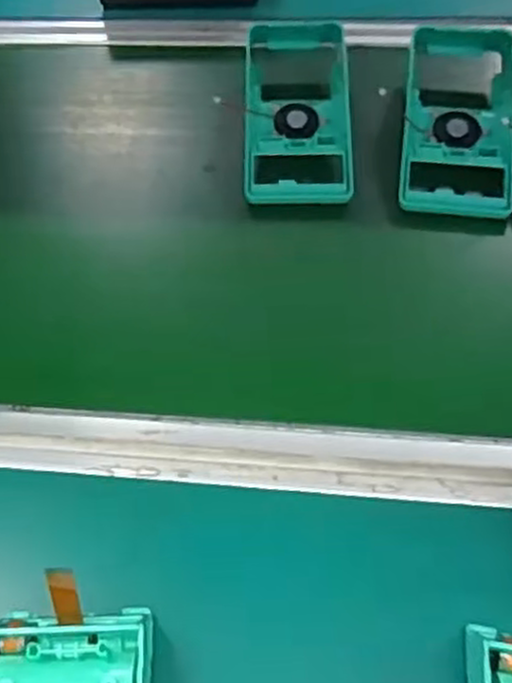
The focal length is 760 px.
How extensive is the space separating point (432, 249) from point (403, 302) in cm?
7.0

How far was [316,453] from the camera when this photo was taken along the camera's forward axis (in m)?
0.428

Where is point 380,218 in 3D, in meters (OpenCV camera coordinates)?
(0.093, -0.093, 0.567)

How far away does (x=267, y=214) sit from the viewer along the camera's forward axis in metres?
0.571

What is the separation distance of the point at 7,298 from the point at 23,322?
34 millimetres

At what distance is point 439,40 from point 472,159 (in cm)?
13.8

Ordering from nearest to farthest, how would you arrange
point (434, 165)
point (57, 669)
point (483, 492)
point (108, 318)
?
point (57, 669), point (483, 492), point (434, 165), point (108, 318)

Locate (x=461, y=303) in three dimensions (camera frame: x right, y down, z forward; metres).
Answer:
(0.230, -0.044, 0.867)

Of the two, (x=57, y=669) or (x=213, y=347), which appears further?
(x=213, y=347)

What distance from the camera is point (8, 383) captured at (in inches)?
32.23

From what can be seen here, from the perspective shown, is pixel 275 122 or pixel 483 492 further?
pixel 275 122

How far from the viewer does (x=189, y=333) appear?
90.4cm

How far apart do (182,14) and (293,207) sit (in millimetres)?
289

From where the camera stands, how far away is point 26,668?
32.6 centimetres

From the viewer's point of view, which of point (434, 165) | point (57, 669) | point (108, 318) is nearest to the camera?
point (57, 669)

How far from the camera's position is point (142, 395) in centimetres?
89.5

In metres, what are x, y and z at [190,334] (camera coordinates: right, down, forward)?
(-0.079, -0.009, 0.904)

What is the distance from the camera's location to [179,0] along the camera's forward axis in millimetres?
722

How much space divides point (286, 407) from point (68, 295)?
11.57 inches

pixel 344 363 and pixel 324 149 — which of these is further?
pixel 344 363

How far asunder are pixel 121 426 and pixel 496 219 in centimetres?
30.1

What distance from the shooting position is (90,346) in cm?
86.4

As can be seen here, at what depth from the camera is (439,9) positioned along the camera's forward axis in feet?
3.035
